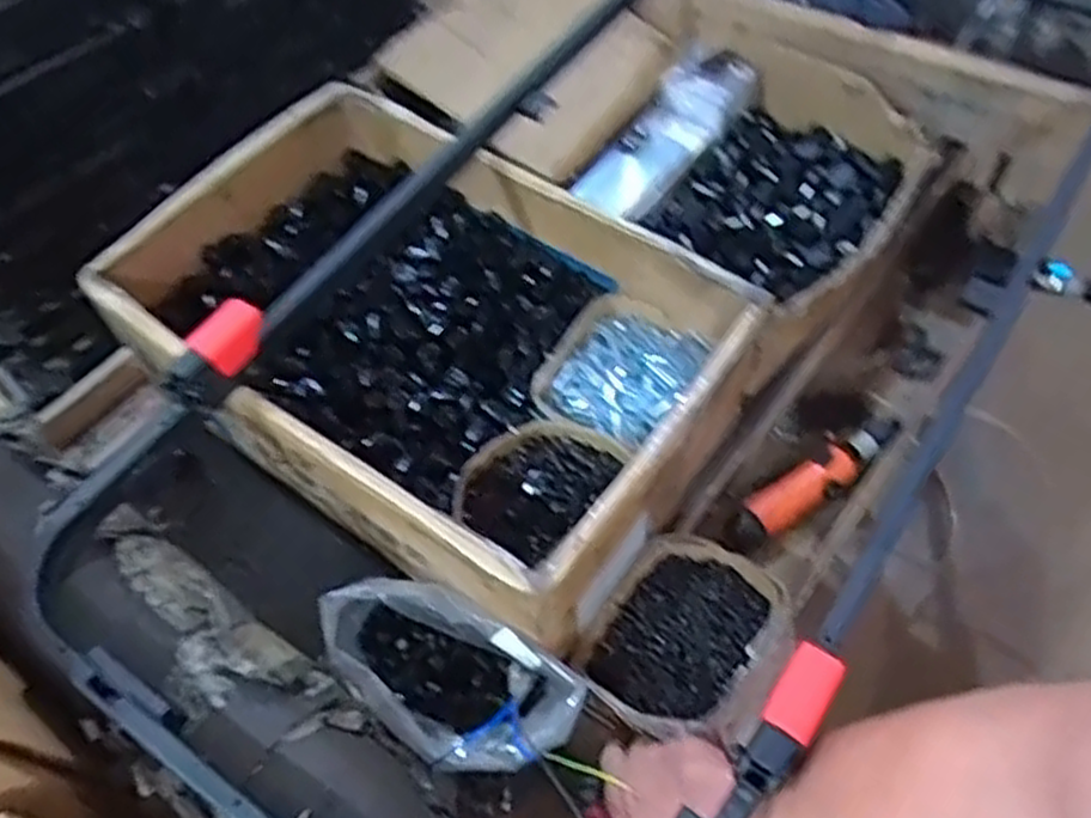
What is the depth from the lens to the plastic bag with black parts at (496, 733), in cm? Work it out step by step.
Edge pixels: (325, 593), (552, 750)
Physical size across the line of sight ≈ 22.3 cm
Size in the image = √((552 − 325)² + (750 − 593)²) = 276 px
Focal length ≈ 910 px
Distance = focal length × physical size / size in the image = 910 × 22.3 / 276 = 73.5 cm
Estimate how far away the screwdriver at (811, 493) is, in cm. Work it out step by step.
Edge pixels: (726, 543), (899, 424)
Physical size across the line of sight ≈ 21.0 cm
Size in the image = √((899 − 726)² + (543 − 424)²) = 210 px
Distance = focal length × physical size / size in the image = 910 × 21.0 / 210 = 91.0 cm
